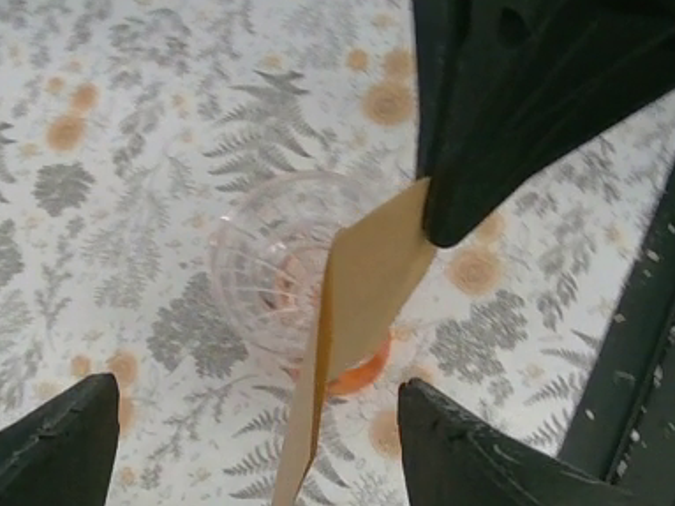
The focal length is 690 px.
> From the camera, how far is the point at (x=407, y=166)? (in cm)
61.2 centimeters
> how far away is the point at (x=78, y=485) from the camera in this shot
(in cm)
11.2 centimeters
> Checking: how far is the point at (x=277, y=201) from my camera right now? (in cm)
39.8 centimeters
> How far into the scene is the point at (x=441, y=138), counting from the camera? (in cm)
17.5 centimeters
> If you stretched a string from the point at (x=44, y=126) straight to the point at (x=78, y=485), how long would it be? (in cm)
63.3 centimeters
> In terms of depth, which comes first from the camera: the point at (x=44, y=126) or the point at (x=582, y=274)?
the point at (x=582, y=274)
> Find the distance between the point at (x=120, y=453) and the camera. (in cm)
55.2 centimeters
